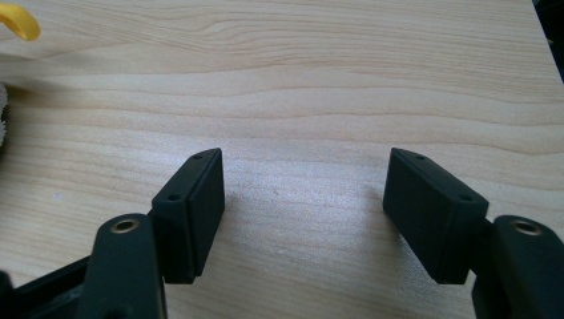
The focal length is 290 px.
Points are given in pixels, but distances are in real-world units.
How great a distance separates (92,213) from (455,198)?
12.0 centimetres

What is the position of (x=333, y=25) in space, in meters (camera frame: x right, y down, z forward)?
(0.029, -0.074, 0.159)

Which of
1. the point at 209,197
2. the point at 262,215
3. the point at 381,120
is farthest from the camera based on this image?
the point at 381,120

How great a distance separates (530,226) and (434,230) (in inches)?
0.73

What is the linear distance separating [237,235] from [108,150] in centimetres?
6.7

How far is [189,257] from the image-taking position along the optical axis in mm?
68

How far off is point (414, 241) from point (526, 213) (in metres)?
0.064

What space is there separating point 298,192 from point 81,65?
127 millimetres

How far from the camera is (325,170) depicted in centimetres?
11.7

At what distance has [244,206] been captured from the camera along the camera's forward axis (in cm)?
11.0

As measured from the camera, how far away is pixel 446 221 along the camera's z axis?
6.7cm

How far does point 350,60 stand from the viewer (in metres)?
0.146

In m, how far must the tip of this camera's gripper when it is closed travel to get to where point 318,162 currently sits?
0.011

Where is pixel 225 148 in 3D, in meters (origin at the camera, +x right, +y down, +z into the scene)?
(-0.024, -0.005, 0.122)

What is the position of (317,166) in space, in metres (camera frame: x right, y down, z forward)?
(0.015, 0.003, 0.118)

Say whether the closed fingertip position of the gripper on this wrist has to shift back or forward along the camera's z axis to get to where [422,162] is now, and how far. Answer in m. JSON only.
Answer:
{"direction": "back", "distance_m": 0.030}

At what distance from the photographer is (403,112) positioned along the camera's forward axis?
13.1 cm

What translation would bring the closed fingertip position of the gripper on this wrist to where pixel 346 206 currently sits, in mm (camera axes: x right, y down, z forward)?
(16, 12, -2)

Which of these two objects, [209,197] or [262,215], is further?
[262,215]

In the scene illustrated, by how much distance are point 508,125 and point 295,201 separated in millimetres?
102

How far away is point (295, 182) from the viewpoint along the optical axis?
115 mm

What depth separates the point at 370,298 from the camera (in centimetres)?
9.5

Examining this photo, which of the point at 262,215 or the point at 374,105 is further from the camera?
the point at 374,105

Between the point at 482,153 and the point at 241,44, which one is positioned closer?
the point at 482,153

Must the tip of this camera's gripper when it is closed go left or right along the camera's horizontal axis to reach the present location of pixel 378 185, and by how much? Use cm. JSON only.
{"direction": "right", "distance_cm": 3.0}

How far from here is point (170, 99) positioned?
5.29 inches

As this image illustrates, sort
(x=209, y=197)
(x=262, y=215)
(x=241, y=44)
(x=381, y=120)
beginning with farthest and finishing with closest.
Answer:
(x=241, y=44) → (x=381, y=120) → (x=262, y=215) → (x=209, y=197)
